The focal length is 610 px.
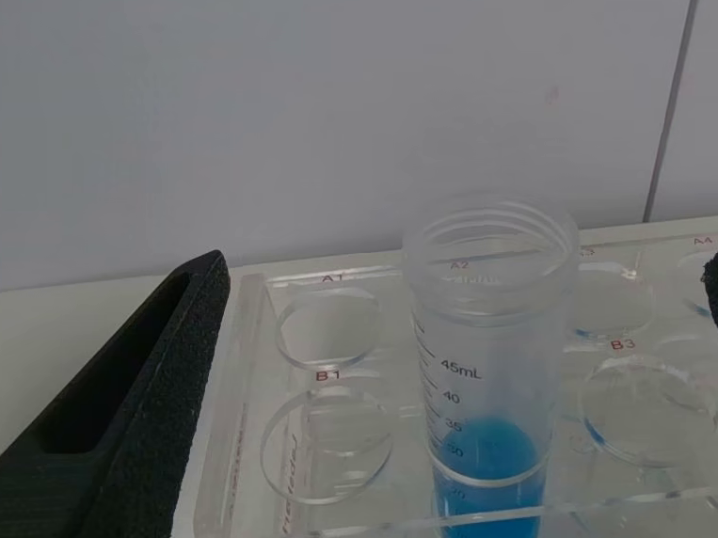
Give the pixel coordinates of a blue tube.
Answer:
[488,376]

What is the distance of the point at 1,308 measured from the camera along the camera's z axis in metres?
0.316

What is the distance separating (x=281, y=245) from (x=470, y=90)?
0.119m

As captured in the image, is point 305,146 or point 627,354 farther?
point 305,146

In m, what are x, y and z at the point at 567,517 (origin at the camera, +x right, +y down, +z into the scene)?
(0.065, 0.077, 0.180)

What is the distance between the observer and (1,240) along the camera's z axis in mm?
309

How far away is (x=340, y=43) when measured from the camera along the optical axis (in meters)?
0.247

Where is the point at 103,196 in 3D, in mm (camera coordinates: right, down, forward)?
(-117, -33, 293)

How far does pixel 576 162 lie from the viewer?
0.281 m

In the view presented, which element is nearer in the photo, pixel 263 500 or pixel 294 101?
pixel 263 500

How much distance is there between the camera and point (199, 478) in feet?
0.753

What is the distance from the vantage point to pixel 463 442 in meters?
0.132

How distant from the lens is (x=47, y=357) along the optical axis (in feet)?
0.944

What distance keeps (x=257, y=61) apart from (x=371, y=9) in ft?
0.166

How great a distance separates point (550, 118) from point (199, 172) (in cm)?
16.0

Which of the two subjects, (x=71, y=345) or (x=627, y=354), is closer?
(x=627, y=354)

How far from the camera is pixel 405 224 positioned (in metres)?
0.304

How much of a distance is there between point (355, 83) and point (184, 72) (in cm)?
6.9
